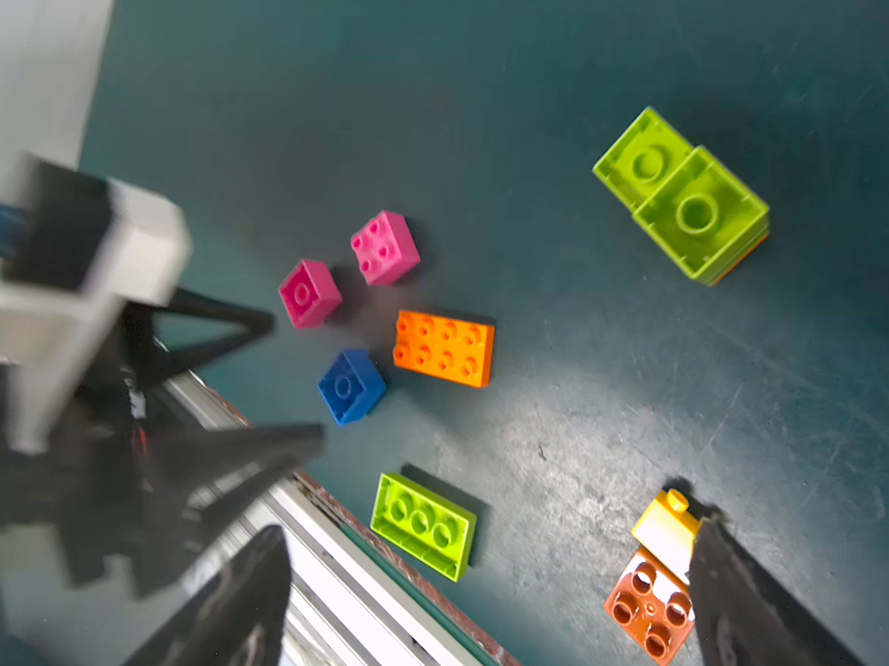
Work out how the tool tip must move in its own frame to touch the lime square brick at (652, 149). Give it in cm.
Shift 7 centimetres to the right, 4 centimetres up and 14 centimetres forward.

